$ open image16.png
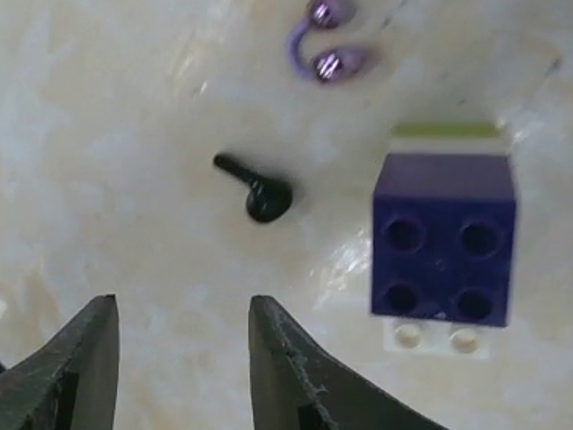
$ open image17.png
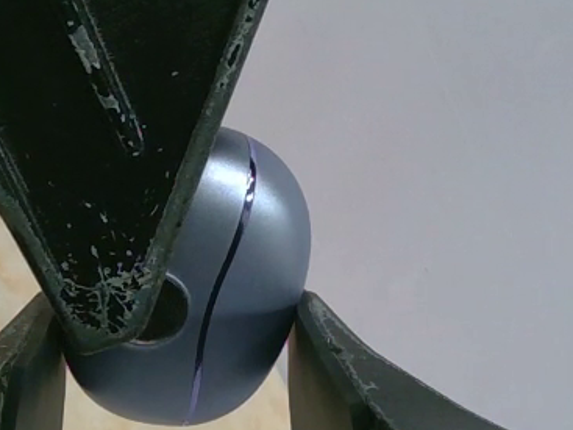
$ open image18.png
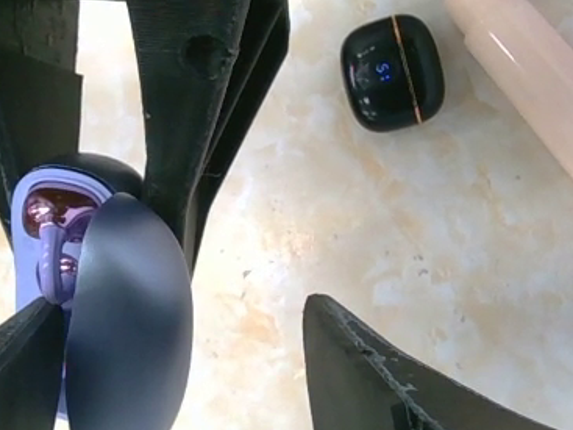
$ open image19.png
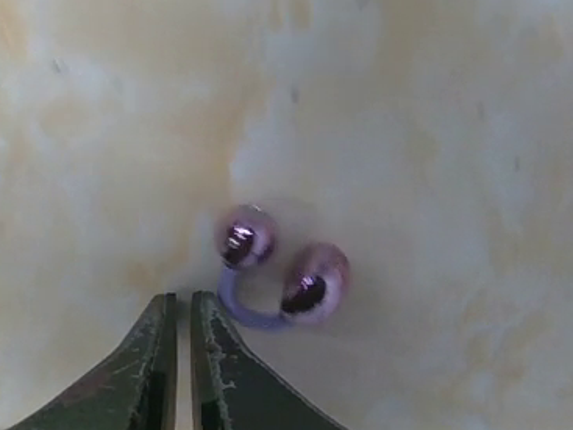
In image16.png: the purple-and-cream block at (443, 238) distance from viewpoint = 15.7 cm.
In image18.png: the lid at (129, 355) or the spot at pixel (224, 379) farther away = The spot at pixel (224, 379).
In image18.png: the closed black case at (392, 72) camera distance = 32.1 cm.
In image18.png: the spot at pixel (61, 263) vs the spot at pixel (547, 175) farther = The spot at pixel (547, 175).
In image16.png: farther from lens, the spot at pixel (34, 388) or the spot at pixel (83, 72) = The spot at pixel (83, 72).
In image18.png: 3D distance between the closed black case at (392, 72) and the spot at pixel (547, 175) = 8.5 cm.
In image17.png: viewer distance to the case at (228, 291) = 12.3 cm.
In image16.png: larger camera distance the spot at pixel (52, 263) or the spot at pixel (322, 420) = The spot at pixel (52, 263).
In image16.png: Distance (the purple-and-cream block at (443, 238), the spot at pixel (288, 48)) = 10.0 cm.
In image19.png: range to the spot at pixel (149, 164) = 13.8 cm.
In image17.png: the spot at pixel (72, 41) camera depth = 8.9 cm.
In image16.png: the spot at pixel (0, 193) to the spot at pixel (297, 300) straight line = 12.9 cm.
